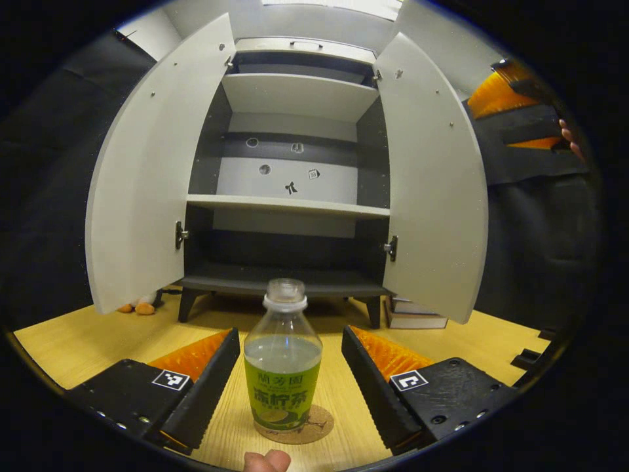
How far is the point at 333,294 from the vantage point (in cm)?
42.3

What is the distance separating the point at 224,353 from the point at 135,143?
29.3 cm

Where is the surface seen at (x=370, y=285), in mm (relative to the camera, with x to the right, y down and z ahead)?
(137, 134, 483)

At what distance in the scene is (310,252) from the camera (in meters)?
0.677

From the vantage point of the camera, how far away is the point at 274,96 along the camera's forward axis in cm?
54.0

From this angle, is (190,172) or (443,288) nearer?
(443,288)

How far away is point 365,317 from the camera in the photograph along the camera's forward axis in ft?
1.866

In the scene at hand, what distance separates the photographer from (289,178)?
680 mm

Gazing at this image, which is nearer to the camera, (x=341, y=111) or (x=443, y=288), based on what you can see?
(x=443, y=288)

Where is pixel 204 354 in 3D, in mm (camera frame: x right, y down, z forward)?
(-63, 80, 93)

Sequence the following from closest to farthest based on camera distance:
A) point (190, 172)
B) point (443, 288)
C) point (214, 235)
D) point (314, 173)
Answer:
1. point (443, 288)
2. point (190, 172)
3. point (214, 235)
4. point (314, 173)

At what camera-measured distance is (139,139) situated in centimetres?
17.6

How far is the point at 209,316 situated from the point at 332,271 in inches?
15.25

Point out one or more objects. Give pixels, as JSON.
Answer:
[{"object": "round cork coaster", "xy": [312, 429]}, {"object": "light wooden worktop", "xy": [71, 341]}]

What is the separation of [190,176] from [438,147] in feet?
1.663

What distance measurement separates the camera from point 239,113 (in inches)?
24.16

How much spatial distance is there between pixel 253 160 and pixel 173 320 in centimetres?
60.4

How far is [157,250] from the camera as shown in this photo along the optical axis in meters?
0.274
